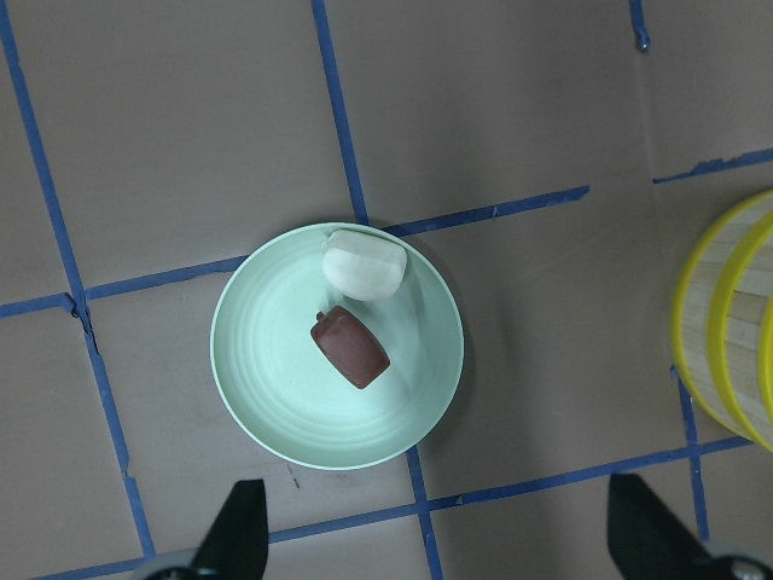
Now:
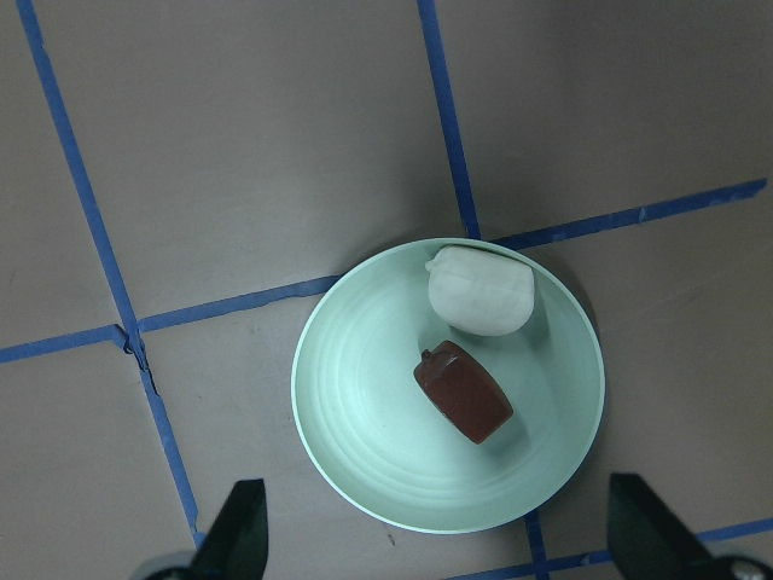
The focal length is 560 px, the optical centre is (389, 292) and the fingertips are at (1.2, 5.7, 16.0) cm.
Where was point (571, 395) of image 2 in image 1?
[440, 353]
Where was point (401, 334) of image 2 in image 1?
[305, 303]
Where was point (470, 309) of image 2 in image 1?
[353, 277]
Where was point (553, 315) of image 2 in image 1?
[426, 289]
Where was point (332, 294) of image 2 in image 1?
[244, 268]
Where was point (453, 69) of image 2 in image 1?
[347, 94]
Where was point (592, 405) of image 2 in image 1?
[454, 359]
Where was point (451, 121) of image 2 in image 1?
[345, 133]
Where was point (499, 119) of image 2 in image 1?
[383, 134]
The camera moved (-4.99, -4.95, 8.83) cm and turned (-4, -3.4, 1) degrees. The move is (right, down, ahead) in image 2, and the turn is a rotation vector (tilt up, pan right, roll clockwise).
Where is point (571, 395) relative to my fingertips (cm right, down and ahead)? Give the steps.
In image 1: (440, 353)
Lens distortion: small
Without the rotation = (440, 353) rotated by (4, 3.4, -1) degrees = (474, 313)
Disparity in x = 474 - 571 = -97 px
Pixels from centre = 474 - 389 = 85 px
Depth = (focal length * move right - pixels from centre * move ahead) / disparity = (560 * (-4.99) - 85 * 8.83) / (-97) = (-2794.4 - 750.55) / (-97) = -3544.95 / (-97) = 36.5 cm
Right of the camera = (x - centre x) * depth / focal length = (571 - 389) * 36.5 / 560 = 11.9 cm
Down from the camera = (y - centre y) * depth / focal length = (395 - 292) * 36.5 / 560 = 6.7 cm
Offset = (right, down, depth) - fingertips = (11.9, 6.7, 36.5) - (1.2, 5.7, 16.0) = (10.7, 1.0, 20.5) cm
Would closing now pinch that exact spot? no
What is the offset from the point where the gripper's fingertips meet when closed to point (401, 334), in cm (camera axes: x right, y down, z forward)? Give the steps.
In image 1: (305, 303)
Lens distortion: small
Without the rotation = (305, 303) rotated by (4, 3.4, -1) degrees = (339, 265)
Disparity in y = 265 - 334 = -69 px
Pixels from centre = 265 - 292 = -27 px
Depth = (focal length * move down - pixels from centre * move ahead) / disparity = (560 * (-4.95) - (-27) * 8.83) / (-69) = (-2772 - (-238.41)) / (-69) = -2533.59 / (-69) = 36.7 cm
Right of the camera = (x - centre x) * depth / focal length = (401 - 389) * 36.7 / 560 = 0.8 cm
Down from the camera = (y - centre y) * depth / focal length = (334 - 292) * 36.7 / 560 = 2.8 cm
Offset = (right, down, depth) - fingertips = (0.8, 2.8, 36.7) - (1.2, 5.7, 16.0) = (-0.4, -2.9, 20.7) cm
Would closing now pinch that exact spot? no
